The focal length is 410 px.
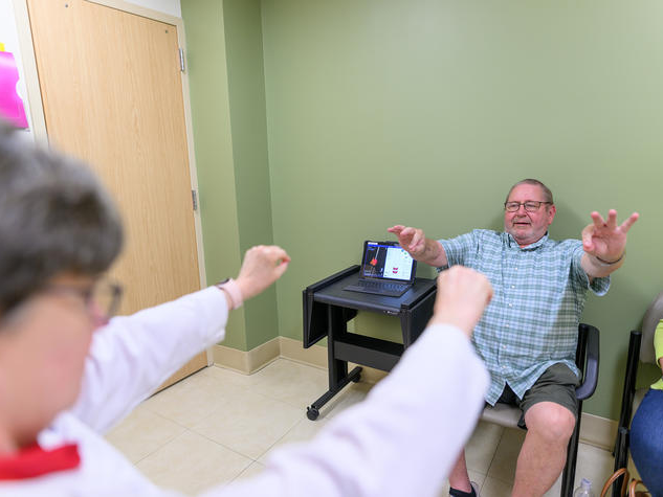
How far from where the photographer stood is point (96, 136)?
220 centimetres

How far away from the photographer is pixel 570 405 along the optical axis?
1549 mm

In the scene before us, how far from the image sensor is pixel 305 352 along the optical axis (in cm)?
296

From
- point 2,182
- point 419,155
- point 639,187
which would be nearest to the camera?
point 2,182

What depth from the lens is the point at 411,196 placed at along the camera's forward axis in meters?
2.39

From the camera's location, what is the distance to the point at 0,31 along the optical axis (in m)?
1.81

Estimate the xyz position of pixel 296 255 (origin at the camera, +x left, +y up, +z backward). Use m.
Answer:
(0.24, -0.05, -2.84)

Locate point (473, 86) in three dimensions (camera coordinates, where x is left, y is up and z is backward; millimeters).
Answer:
(-712, 815, -2112)

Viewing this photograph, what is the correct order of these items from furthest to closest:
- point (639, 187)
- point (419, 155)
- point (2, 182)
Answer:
point (419, 155) > point (639, 187) > point (2, 182)

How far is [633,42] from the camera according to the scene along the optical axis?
1764mm

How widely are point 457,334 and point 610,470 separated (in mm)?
1932

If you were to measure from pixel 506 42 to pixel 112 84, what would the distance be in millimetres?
2048

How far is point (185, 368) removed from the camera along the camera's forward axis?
2779 millimetres

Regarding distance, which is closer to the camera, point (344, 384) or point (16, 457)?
point (16, 457)

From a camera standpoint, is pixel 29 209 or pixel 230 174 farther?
pixel 230 174

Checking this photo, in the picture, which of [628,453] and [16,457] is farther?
[628,453]

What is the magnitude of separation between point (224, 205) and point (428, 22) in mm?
1578

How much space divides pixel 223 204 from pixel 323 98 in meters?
0.92

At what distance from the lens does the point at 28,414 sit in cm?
45

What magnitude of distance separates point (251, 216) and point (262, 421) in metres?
1.27

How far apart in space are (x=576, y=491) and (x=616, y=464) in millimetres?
230

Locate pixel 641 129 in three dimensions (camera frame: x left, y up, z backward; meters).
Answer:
(-1.30, 0.50, -1.80)

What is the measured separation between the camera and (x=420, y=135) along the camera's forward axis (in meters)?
2.29
